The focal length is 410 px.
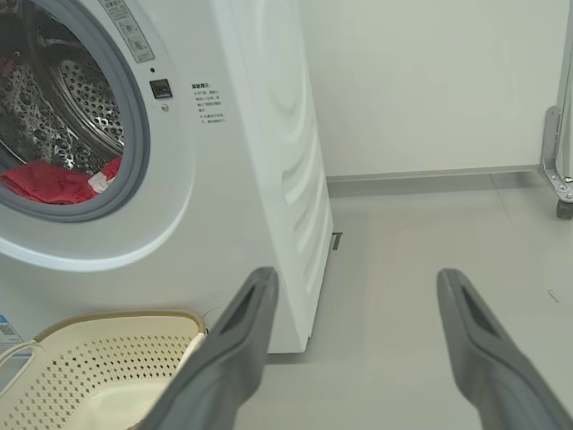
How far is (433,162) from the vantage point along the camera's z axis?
1.07 metres

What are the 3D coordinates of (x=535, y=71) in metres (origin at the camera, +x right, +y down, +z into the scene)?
(0.568, -0.333, 0.921)

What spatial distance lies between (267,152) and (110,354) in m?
0.43

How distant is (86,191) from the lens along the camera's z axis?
0.63m

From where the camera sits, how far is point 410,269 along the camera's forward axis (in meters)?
0.86

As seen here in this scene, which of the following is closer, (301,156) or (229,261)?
(229,261)

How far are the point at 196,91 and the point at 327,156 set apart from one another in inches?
26.08

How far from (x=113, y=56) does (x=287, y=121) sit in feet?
0.86

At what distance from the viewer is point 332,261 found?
0.94 metres

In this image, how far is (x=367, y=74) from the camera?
3.308 ft

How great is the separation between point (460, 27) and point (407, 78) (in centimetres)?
15.2

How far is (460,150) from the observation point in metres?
1.04

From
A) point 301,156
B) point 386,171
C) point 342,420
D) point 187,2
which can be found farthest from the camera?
point 386,171

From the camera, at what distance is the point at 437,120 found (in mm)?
1021

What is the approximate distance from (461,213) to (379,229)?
221 mm

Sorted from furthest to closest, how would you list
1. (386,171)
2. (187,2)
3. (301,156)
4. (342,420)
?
(386,171) > (301,156) > (342,420) > (187,2)

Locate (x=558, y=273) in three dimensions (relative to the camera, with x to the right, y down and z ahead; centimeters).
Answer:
(54.7, 11.2, 75.6)

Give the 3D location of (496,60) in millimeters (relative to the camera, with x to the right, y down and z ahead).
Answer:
(475, -353, 930)

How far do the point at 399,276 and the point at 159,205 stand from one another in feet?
1.65

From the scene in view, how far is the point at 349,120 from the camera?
3.497 feet

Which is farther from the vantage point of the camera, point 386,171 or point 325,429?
point 386,171

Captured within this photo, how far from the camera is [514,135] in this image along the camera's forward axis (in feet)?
3.28
